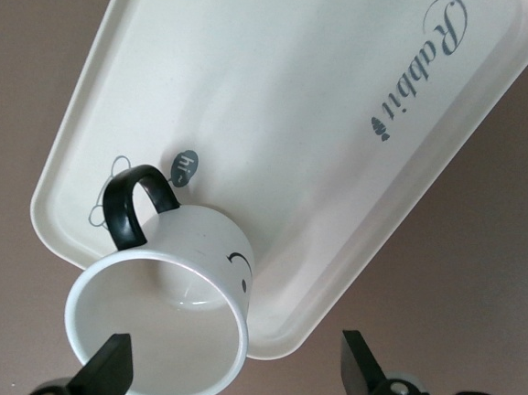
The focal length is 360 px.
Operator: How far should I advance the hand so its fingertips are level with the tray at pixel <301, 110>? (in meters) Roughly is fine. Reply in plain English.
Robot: The tray at pixel <301, 110> lies ahead of the gripper tips, along the gripper axis, by 0.07 m.
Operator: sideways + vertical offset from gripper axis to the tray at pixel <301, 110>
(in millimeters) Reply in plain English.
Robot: Aligning the claw with the tray at pixel <301, 110> in the gripper's frame takes 36 mm right and 117 mm up.
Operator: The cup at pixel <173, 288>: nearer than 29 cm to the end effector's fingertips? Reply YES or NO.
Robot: YES.
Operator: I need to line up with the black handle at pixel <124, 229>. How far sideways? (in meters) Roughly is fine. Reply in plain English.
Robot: Relative to the jaws, the side-to-side position of the black handle at pixel <124, 229> is 0.06 m left.
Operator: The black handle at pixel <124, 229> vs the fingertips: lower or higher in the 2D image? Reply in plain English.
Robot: The black handle at pixel <124, 229> is higher in the 2D image.
